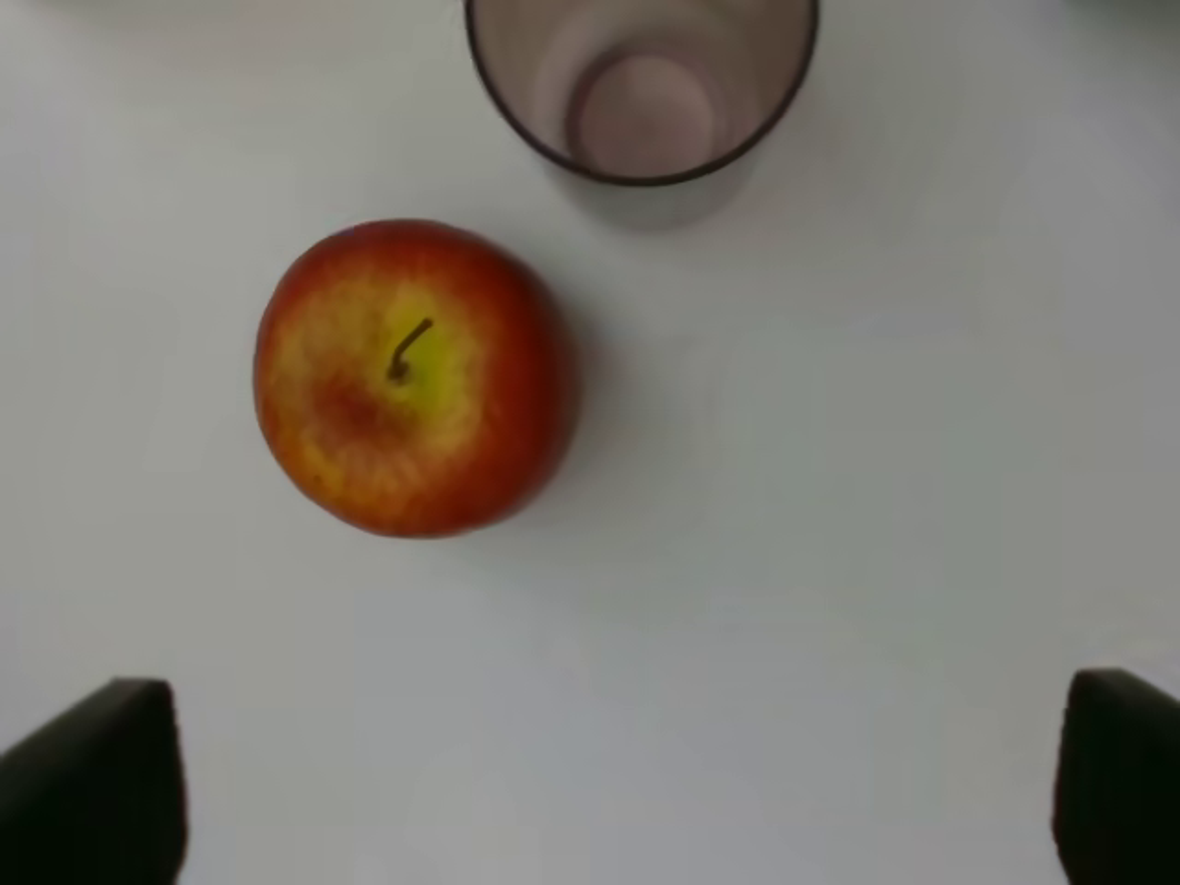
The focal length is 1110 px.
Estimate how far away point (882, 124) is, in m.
0.324
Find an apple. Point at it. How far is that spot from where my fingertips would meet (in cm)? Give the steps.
Where the fingertips would meet: at (633, 737), depth ≈ 12.0 cm
Apple: at (415, 367), depth ≈ 25.4 cm
Ahead = object depth − fingertip depth = 25.4 − 12.0 = 13.4 cm
Right of the fingertips ≈ -4.5 cm
Down from the fingertips ≈ -5.0 cm
Total distance = √(ahead² + right² + down²) = √(13.4² + (-4.5)² + (-5.0)²) = 15.0 cm
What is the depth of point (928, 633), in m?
0.327
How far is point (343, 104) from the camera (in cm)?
32.6
